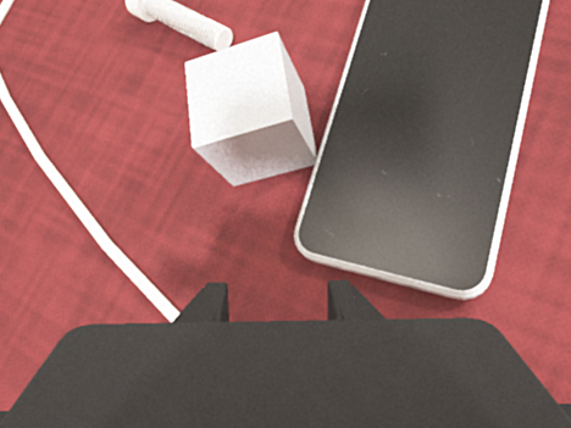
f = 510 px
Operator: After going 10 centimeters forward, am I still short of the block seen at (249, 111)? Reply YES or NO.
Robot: NO
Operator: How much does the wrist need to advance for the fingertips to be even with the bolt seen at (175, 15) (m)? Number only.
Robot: 0.142
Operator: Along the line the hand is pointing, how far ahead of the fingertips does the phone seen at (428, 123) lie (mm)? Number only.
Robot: 75
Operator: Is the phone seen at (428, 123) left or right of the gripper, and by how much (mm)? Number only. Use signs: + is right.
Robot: 58
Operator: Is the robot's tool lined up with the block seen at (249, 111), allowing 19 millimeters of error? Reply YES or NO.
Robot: NO
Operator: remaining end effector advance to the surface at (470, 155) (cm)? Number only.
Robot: 6.3
